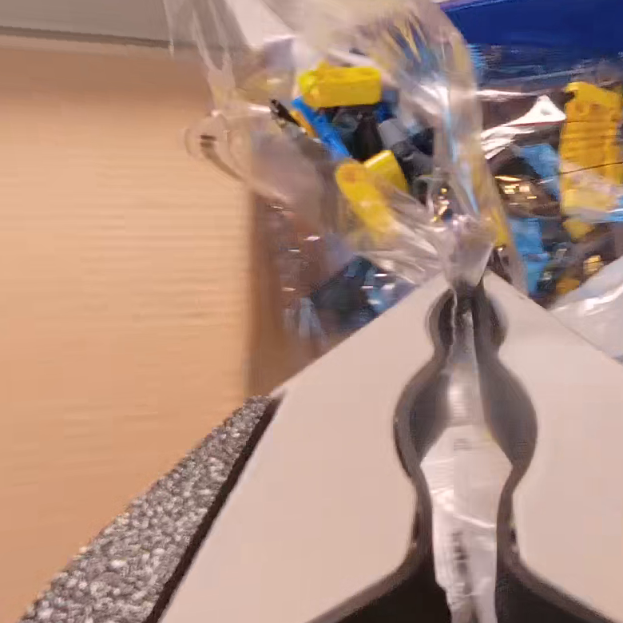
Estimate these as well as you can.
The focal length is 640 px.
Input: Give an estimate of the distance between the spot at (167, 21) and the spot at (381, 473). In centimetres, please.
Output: roughly 25.0 cm
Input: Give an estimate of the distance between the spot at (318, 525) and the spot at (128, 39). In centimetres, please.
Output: roughly 26.0 cm
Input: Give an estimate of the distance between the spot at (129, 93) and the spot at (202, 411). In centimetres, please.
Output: roughly 13.6 cm
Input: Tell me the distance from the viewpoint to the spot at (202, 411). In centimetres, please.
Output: roughly 21.7 cm
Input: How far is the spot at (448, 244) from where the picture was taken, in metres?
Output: roughly 0.146 m
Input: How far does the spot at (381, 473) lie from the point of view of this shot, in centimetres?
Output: roughly 8.3 cm
